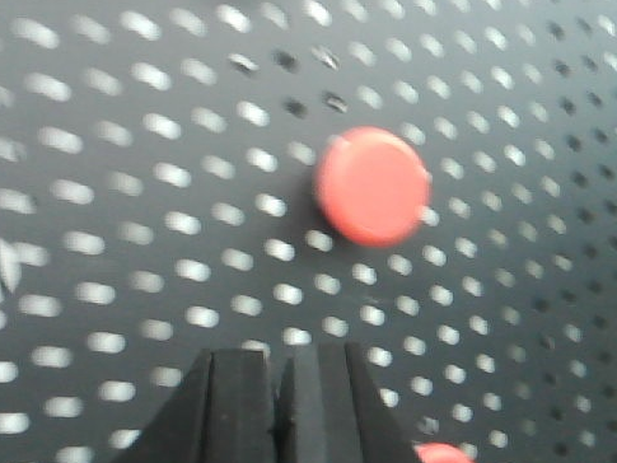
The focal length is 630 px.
How much is the distance from the red button seen at 374,186 to the spot at pixel 90,421? No need to be exact.
Answer: The distance is about 12 centimetres.
Estimate the distance between the camera and the red button seen at 374,186. No need to be exact.
Answer: Depth: 21 centimetres.
From this vantage point, how far off is the pegboard seen at 546,269? No need to be exact.
Answer: About 27 centimetres from the camera.
how far the spot at pixel 434,406 from the pegboard seen at 546,269
No need to be exact.
Answer: Just about 8 centimetres.
Work out whether the spot at pixel 333,244 or the spot at pixel 94,41 is the more distant one.
Answer: The spot at pixel 333,244 lies farther out.
Camera-to-spot at pixel 434,406 range? No need to be exact.
Answer: It's roughly 25 centimetres from the lens.
